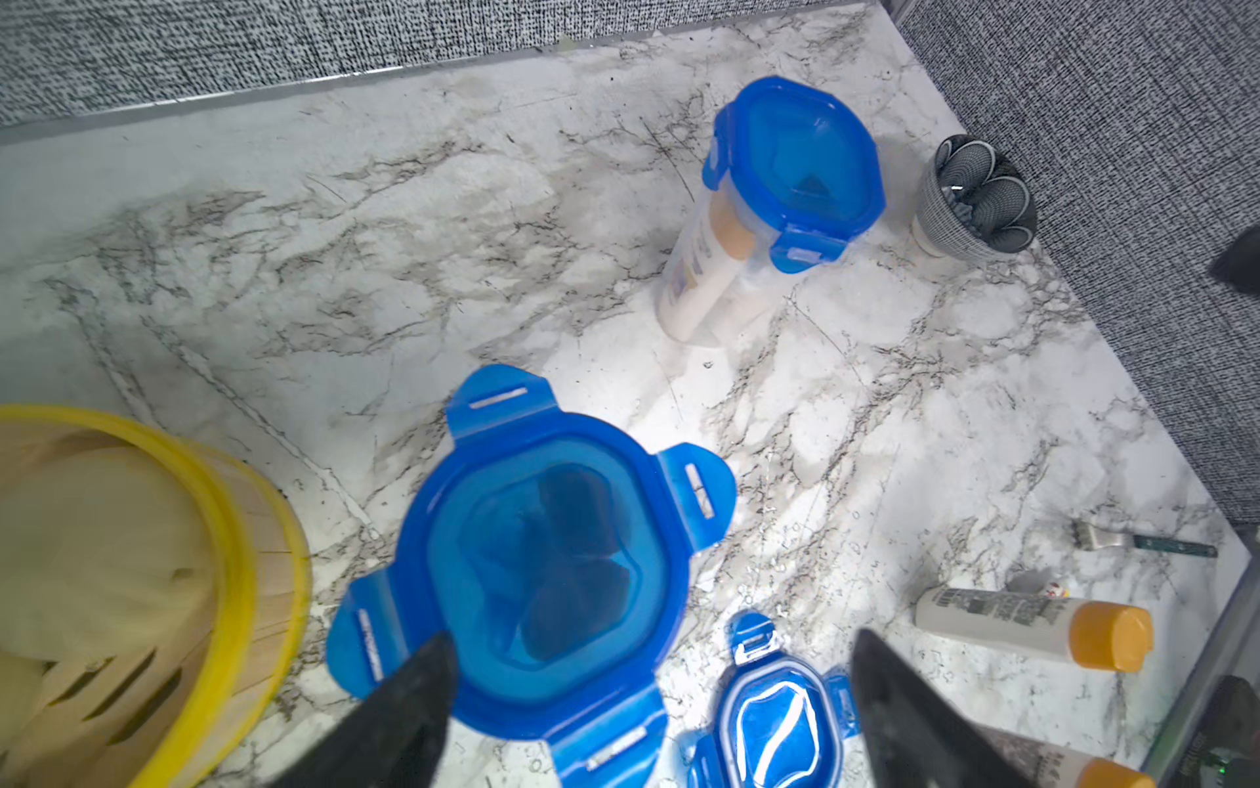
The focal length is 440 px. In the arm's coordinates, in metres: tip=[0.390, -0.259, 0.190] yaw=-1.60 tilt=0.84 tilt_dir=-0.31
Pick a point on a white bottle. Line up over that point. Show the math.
White bottle: at (989, 618)
Going straight down, the gripper lands at: (608, 627)
Error right in the picture ~ 0.261 m
Error up in the picture ~ -0.014 m (measured parallel to the ground, though from here the point appears above the landing spot)
Picture right, in the arm's axes = (cos(yaw), sin(yaw)) = (cos(-1.60), sin(-1.60)) = (-0.029, -1.000)
Picture up, in the arm's axes = (-sin(yaw), cos(yaw)) = (1.000, -0.029)
Move = error right * picture right + error up * picture up = 0.261 * (-0.029, -1.000) + (-0.014) * (1.000, -0.029) = (-0.022, -0.261) m
Goal = tip + move = (0.390, -0.259) + (-0.022, -0.261) = (0.368, -0.520) m
Distance to move = sqrt((-0.022)**2 + (-0.261)**2) = 0.262 m
Already lined up (within 0.02 m)? 0.262 >= 0.02, so no
